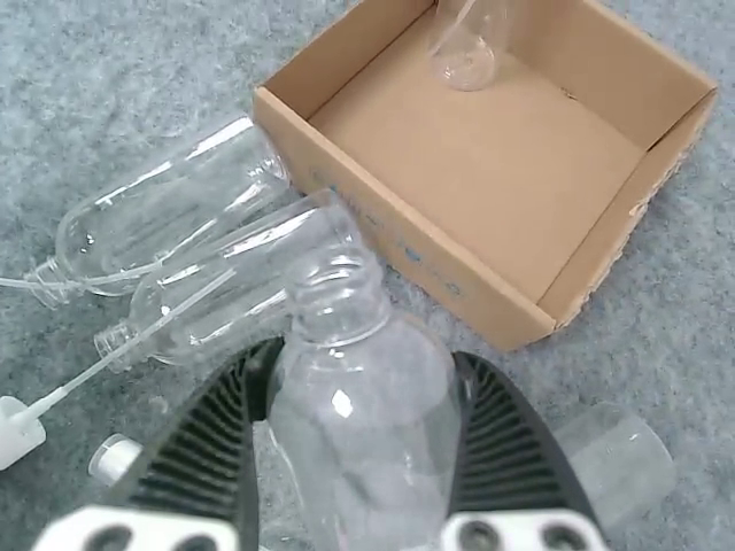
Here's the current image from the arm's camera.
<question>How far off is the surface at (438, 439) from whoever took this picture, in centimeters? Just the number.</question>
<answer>11.6</answer>
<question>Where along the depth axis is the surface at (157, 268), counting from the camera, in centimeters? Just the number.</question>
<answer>23.8</answer>
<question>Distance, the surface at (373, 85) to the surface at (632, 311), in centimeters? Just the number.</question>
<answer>18.4</answer>
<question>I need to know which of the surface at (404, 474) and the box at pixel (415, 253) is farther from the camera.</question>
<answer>box at pixel (415, 253)</answer>
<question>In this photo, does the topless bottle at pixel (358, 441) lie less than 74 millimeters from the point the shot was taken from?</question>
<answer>No.</answer>
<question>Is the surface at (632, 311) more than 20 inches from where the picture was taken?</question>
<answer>No.</answer>
